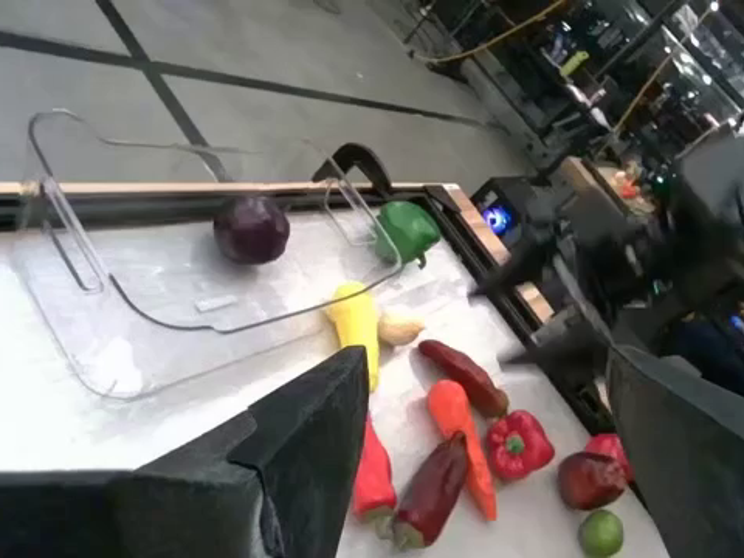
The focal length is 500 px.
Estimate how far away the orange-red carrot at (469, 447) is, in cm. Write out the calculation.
True size ≈ 12.9 cm
Edges: (438, 384), (495, 499)
Size in pixels = √((495 - 438)² + (499 - 384)²) = 128 px
Distance from the camera = focal length · true size / size in pixels = 500 · 12.9 / 128 = 50.4 cm
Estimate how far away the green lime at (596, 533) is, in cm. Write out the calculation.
True size ≈ 4.6 cm
Edges: (580, 533), (622, 533)
Size in pixels = 622 - 580 = 42 px
Distance from the camera = focal length · true size / size in pixels = 500 · 4.6 / 42 = 54.8 cm
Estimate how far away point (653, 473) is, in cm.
8.6
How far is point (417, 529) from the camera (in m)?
0.397
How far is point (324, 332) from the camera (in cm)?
50.1
